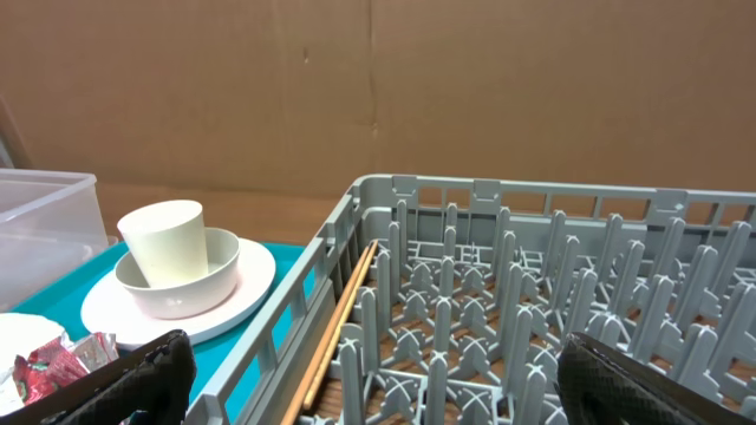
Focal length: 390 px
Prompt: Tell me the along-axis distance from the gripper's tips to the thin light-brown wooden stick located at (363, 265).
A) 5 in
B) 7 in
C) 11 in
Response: C

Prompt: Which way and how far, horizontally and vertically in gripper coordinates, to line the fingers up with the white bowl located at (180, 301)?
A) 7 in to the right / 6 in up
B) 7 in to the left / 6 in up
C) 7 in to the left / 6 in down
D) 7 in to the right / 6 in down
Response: C

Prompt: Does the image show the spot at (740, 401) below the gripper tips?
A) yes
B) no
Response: A

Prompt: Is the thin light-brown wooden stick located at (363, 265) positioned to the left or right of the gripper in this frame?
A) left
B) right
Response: A

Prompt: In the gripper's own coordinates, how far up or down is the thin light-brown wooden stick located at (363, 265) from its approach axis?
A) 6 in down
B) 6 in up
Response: A

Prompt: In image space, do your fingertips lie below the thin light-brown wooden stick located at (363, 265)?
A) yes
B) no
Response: A

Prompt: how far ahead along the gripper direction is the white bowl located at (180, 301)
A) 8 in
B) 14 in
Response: A

